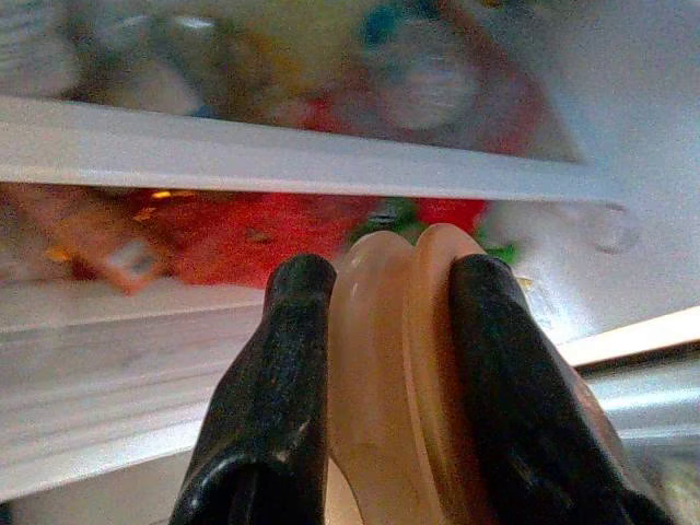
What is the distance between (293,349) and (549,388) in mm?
36

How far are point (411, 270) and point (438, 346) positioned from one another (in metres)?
0.020

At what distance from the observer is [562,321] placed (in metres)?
0.362

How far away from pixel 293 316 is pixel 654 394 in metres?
0.335

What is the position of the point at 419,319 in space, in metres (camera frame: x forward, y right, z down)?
(0.077, 0.011, 0.010)

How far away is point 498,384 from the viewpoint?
0.201 ft

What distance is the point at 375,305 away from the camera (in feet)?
0.281

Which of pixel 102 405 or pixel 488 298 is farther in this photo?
pixel 102 405

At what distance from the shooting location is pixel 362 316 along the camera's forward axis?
0.084 meters

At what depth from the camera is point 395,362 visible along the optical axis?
75 mm

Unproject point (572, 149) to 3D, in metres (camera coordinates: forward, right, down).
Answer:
(0.320, 0.158, -0.081)

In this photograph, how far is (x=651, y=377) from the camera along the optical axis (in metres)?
0.310

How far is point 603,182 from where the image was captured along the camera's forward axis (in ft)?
0.979

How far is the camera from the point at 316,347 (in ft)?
0.221

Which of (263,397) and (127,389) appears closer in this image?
(263,397)

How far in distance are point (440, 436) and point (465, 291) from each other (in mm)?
27

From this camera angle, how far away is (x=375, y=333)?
8.1 centimetres

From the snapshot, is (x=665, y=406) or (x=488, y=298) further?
(x=665, y=406)

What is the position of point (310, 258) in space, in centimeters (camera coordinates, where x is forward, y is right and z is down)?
(9.4, -0.9, -0.1)

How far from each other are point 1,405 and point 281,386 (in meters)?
0.295
